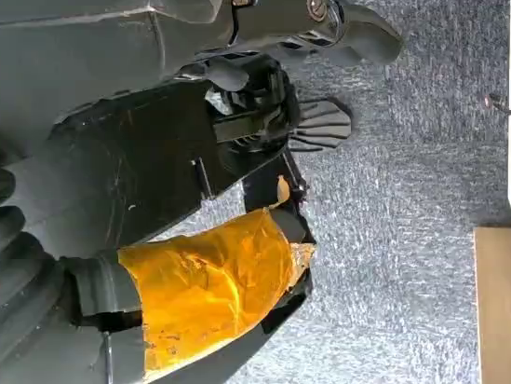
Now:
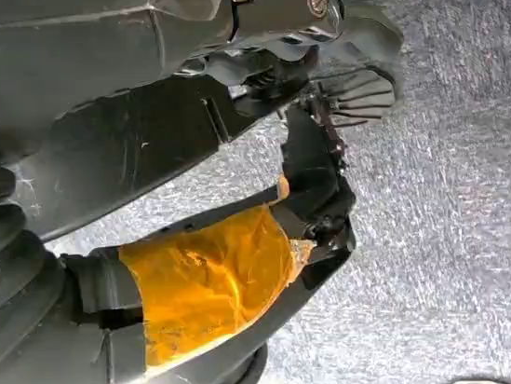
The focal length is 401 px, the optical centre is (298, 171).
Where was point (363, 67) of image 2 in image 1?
[324, 98]
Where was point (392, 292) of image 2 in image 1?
[326, 309]
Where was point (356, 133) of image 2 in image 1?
[309, 158]
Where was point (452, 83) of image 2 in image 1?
[405, 124]
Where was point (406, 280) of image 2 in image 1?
[341, 299]
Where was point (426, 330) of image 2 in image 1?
[355, 346]
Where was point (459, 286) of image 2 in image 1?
[389, 308]
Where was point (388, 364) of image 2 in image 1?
[315, 376]
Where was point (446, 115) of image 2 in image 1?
[396, 152]
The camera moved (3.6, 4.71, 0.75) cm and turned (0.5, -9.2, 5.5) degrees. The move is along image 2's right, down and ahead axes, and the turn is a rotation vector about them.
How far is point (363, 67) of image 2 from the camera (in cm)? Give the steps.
In image 1: (324, 98)
Lens distortion: small
With the camera's turn undone = (324, 98) rotated by (-0.5, 9.2, -5.5) degrees = (383, 95)
Disparity in y = 95 - 67 = 28 px
Pixels from centre = 95 - 171 = -76 px
Depth = (focal length * move down - pixels from centre * move ahead) / disparity = (401 * 4.71 - (-76) * 0.75) / 28 = (1888.71 - (-57)) / 28 = 1945.71 / 28 = 69.5 cm
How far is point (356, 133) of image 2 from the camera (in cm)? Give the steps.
In image 1: (309, 158)
Lens distortion: small
With the camera's turn undone = (309, 158) rotated by (-0.5, 9.2, -5.5) degrees = (373, 157)
Disparity in y = 157 - 133 = 24 px
Pixels from centre = 157 - 171 = -14 px
Depth = (focal length * move down - pixels from centre * move ahead) / disparity = (401 * 4.71 - (-14) * 0.75) / 24 = (1888.71 - (-10.5)) / 24 = 1899.21 / 24 = 79.1 cm
